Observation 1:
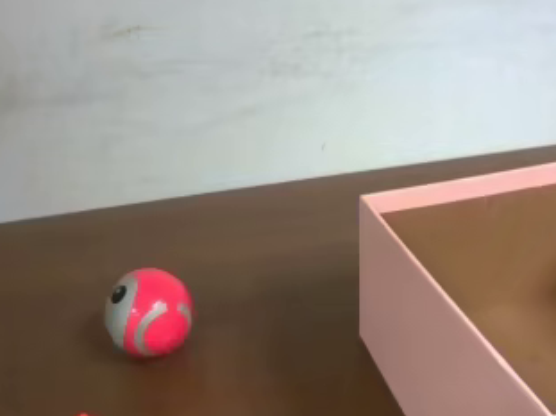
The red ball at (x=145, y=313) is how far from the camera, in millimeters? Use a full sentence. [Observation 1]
From the lens, the red ball at (x=145, y=313) is about 375 mm away.
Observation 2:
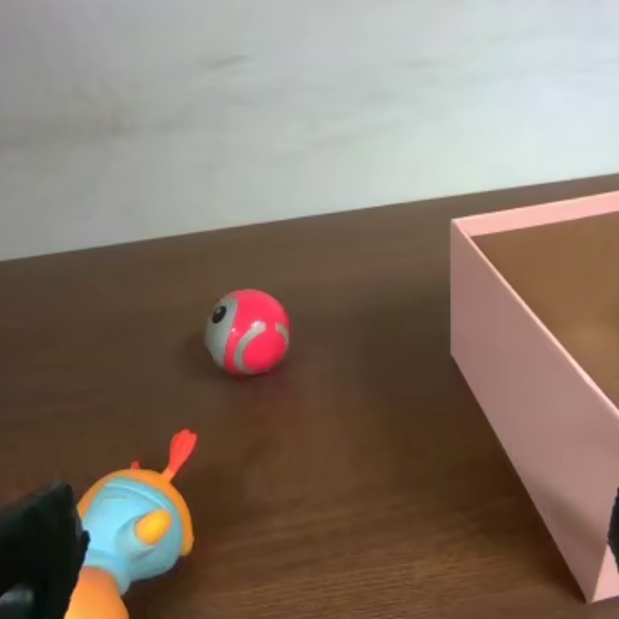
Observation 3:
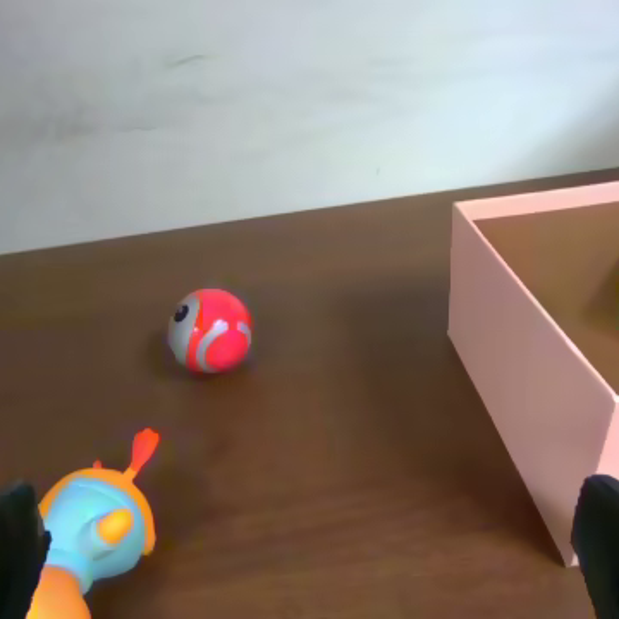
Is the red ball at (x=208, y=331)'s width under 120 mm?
yes
